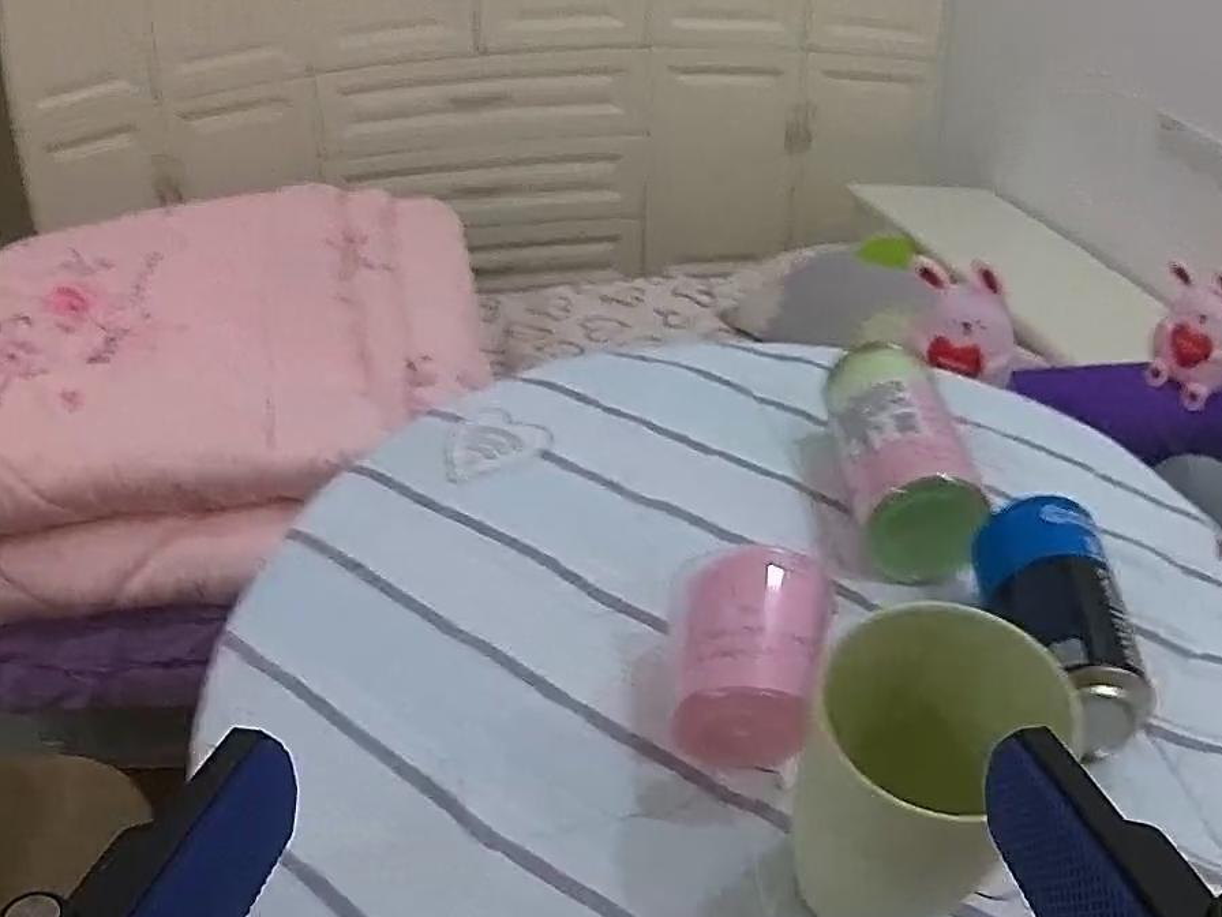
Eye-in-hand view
- If the image is read out row by row starting from the top, is the pink-green canister at (907, 461) reached before the pale green cup at (922, 689)? Answer in JSON.
- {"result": "yes"}
- Relative to the pale green cup at (922, 689), does the pink-green canister at (907, 461) belong to the foreground or the background of the shot? Answer in JSON.
- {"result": "the background"}
